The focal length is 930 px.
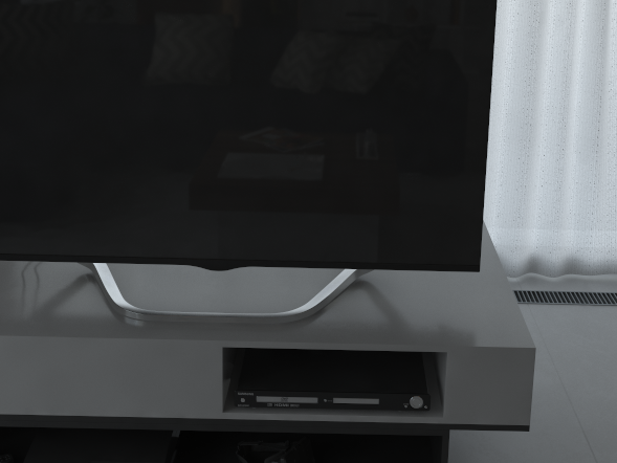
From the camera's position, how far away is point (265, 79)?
6.74ft

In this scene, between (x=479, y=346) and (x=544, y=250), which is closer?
(x=479, y=346)

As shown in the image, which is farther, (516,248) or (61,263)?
(516,248)

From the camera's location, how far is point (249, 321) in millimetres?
2128

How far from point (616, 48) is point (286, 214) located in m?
1.78

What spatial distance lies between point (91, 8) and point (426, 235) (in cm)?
92

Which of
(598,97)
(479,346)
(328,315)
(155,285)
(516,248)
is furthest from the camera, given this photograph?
(516,248)

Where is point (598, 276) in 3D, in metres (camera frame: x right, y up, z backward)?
(1.15, -0.18, -3.66)

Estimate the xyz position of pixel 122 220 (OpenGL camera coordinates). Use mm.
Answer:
(-431, 28, -2188)

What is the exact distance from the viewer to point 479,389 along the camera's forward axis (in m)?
2.07

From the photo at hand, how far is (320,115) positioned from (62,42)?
0.59 metres

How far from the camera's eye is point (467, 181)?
2.12 m

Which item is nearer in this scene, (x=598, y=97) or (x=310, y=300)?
(x=310, y=300)

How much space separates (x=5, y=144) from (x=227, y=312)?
634 mm

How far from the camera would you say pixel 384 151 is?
6.90 feet

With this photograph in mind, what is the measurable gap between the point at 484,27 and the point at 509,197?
1.61 m

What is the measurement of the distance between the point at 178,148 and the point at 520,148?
67.1 inches

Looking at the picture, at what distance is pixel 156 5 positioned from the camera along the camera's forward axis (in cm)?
201

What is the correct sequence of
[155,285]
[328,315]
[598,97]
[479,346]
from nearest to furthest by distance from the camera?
[479,346]
[328,315]
[155,285]
[598,97]

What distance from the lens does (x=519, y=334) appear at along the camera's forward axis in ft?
6.86

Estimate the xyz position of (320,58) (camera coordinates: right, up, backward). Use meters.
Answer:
(0.02, 0.38, -2.03)

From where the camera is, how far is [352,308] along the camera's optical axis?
2.21 m

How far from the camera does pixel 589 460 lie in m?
2.53
